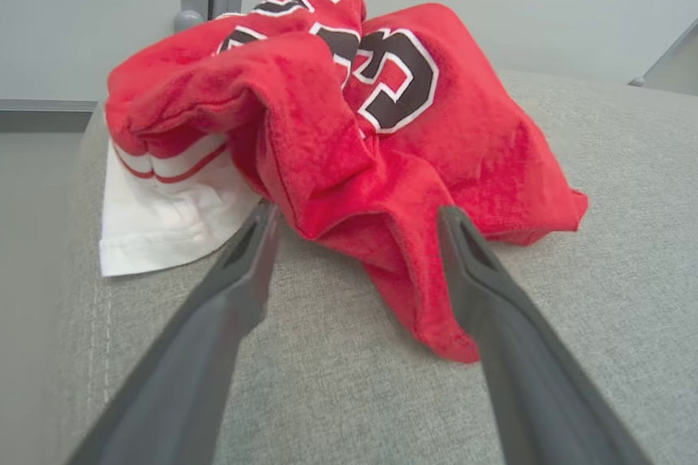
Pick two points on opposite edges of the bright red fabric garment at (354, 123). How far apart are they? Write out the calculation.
Physical size ≈ 22.3 cm
Endpoints: (201, 25), (535, 240)
Size in pixels = √((535 − 201)² + (240 − 25)²) = 397 px
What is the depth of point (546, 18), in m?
0.72
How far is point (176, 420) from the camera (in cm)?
5.5
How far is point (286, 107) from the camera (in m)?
0.13
